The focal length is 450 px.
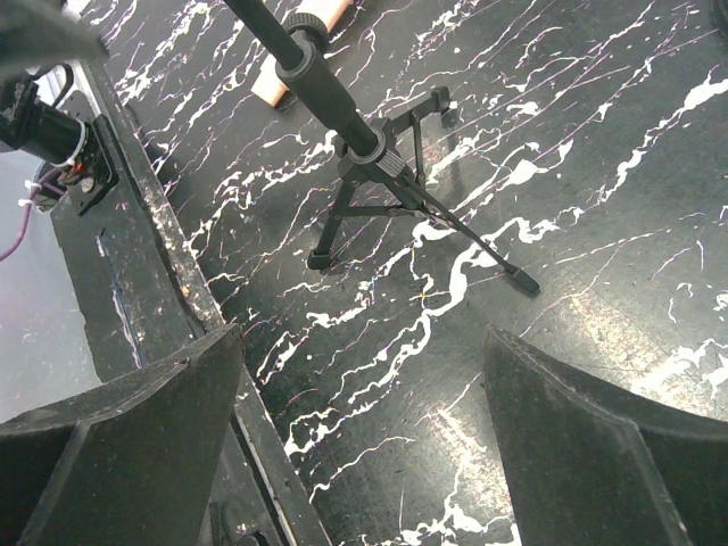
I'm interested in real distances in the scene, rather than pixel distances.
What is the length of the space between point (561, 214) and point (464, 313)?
0.087 meters

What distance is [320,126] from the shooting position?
389mm

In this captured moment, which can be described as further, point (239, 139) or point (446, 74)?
point (239, 139)

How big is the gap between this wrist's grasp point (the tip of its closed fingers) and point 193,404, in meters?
0.058

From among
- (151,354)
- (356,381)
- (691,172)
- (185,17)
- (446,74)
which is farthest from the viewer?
(185,17)

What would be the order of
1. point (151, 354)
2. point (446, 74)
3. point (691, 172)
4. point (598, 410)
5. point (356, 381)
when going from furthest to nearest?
point (151, 354), point (446, 74), point (356, 381), point (691, 172), point (598, 410)

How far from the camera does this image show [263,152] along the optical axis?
413 millimetres

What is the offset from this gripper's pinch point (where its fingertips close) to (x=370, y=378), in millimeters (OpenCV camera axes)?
(5, 50, 160)

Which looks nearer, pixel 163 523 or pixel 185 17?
pixel 163 523

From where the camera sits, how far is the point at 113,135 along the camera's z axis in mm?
536

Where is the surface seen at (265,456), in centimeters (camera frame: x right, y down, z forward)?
(-7.4, 13.4, 33.3)

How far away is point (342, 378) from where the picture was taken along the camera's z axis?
31.9 cm

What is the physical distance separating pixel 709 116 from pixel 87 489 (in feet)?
1.090

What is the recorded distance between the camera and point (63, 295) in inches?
19.71

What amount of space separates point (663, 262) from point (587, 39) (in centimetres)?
16.3

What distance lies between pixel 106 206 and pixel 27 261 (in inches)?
5.82

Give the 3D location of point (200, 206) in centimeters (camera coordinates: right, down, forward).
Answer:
(-16.0, -6.9, 43.3)

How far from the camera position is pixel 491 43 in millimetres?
333

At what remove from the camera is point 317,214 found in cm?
36.6

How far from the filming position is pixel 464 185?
314 mm

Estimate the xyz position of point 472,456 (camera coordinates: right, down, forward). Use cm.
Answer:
(6.5, 10.8, 26.7)

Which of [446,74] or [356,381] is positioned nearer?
[356,381]

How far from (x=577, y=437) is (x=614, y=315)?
0.651 ft

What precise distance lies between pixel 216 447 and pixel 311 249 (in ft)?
0.802

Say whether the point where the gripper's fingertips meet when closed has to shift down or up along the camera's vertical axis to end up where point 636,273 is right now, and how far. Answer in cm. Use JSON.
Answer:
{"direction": "up", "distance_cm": 2.2}

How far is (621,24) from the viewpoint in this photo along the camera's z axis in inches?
11.52

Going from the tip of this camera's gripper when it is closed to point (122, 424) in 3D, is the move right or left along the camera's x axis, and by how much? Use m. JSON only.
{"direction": "left", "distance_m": 0.041}
